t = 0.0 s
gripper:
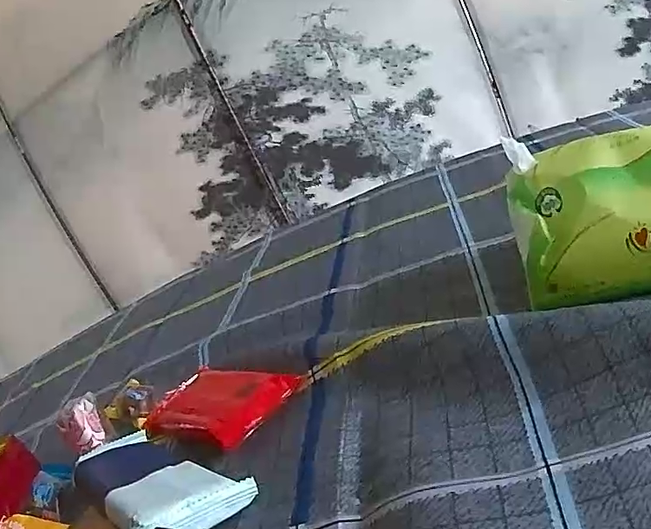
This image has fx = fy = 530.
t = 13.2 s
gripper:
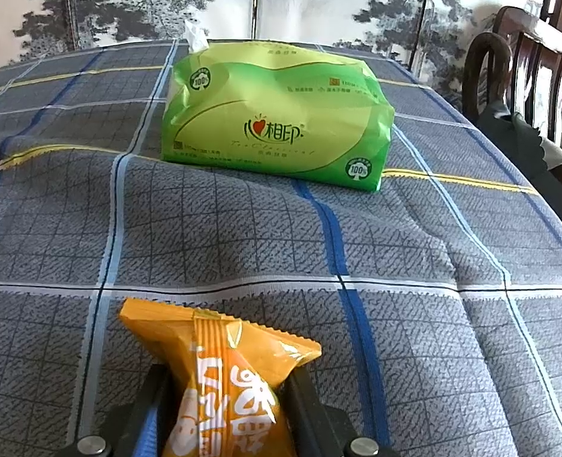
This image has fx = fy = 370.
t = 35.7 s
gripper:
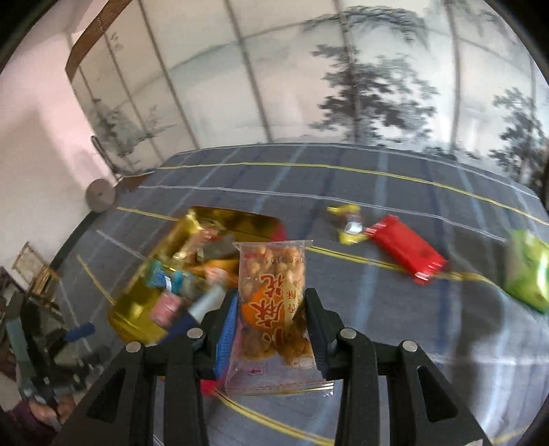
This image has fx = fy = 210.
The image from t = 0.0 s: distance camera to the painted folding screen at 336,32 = 972 mm
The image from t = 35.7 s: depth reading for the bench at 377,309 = 204 mm
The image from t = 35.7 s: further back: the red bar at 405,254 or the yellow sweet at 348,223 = the yellow sweet
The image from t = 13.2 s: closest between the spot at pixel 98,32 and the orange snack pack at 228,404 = the orange snack pack at 228,404
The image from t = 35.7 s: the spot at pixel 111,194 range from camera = 2286 mm
